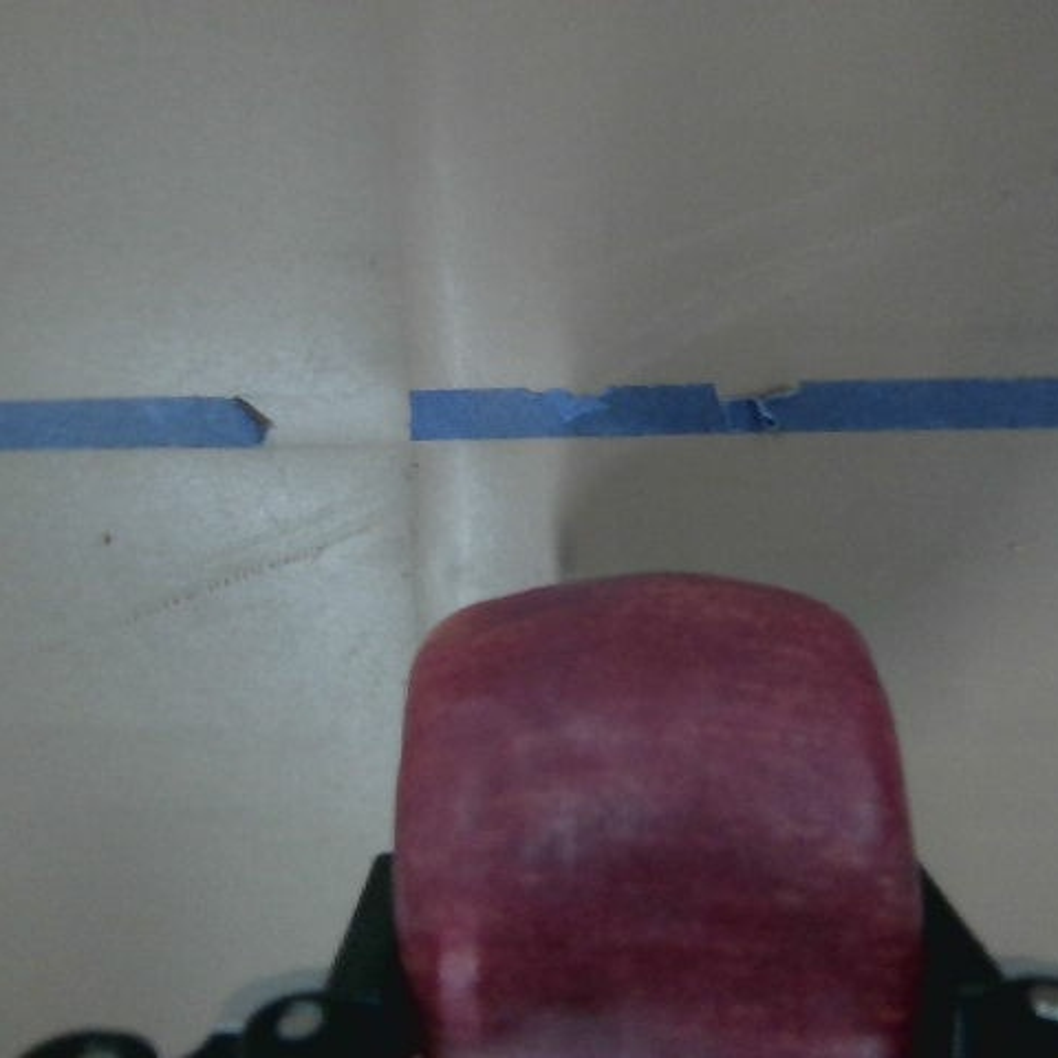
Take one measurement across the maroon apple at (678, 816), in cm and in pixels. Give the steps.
Actual size: about 6.5 cm
Endpoints: (397, 816), (904, 816)
Size in pixels = 904 - 397 = 507 px
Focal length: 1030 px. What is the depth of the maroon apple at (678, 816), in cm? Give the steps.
Distance = focal length * actual size / size in pixels = 1030 * 6.5 / 507 = 13.2 cm
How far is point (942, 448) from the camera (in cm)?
19.8
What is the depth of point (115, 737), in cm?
22.5
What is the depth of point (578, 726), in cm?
12.9
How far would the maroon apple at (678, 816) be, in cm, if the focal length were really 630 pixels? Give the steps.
Distance = focal length * actual size / size in pixels = 630 * 6.5 / 507 = 8.1 cm
